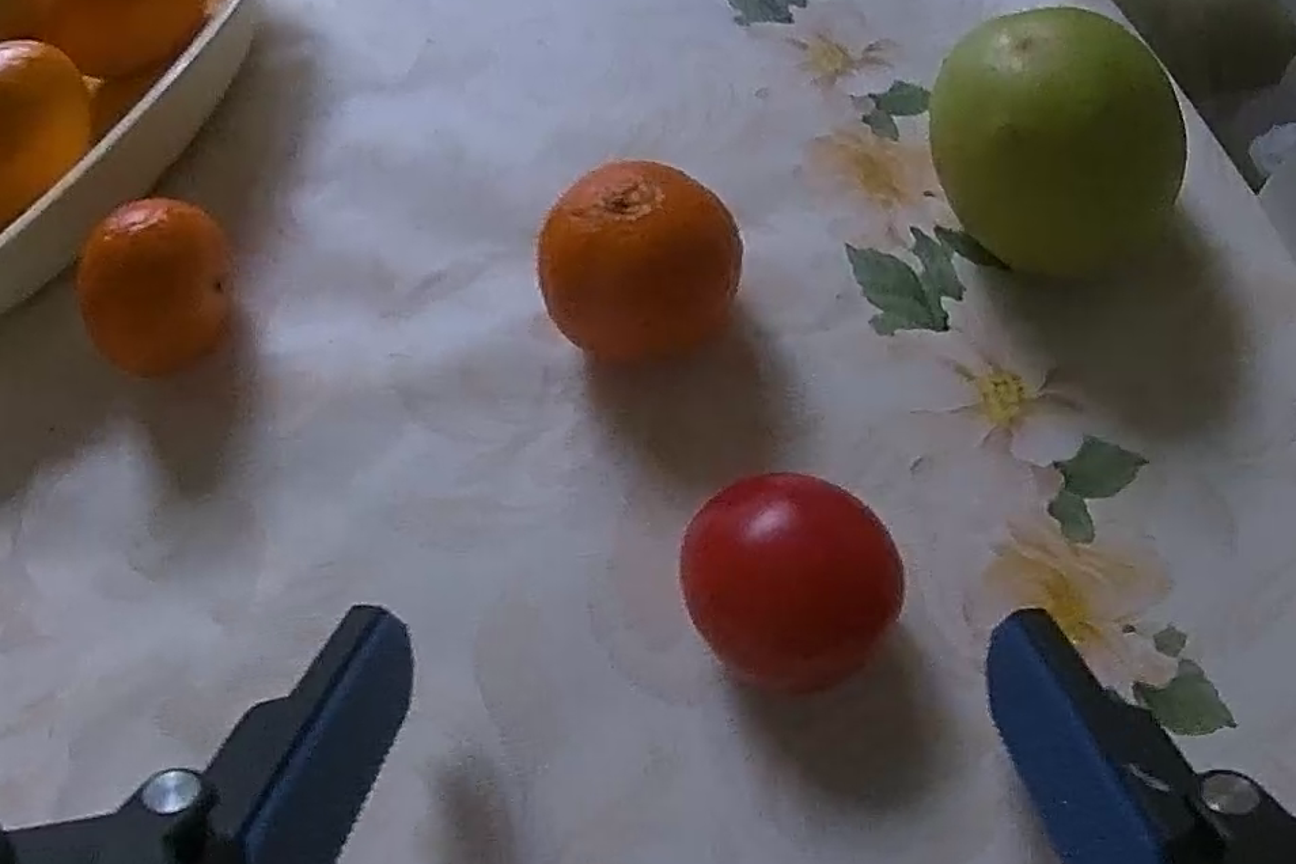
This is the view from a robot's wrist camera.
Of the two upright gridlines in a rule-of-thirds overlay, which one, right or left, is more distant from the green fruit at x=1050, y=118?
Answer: Left
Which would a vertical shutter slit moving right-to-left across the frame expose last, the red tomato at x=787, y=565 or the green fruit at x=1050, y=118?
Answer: The red tomato
